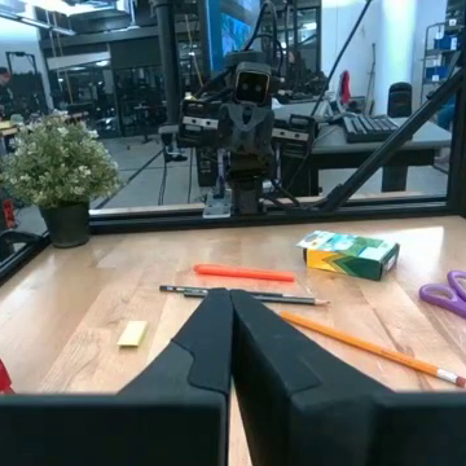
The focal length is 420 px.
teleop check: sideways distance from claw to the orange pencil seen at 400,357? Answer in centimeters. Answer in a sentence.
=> That's 17.2 centimeters to the right.
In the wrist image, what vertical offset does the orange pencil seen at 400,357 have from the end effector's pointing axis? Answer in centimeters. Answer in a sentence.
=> That's 16.9 centimeters down, gripper frame.
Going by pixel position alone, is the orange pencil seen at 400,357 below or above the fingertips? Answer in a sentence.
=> The orange pencil seen at 400,357 appears below the fingertips in the image.
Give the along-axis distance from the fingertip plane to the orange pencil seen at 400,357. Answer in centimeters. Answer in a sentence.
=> The orange pencil seen at 400,357 is 21.2 centimeters ahead.
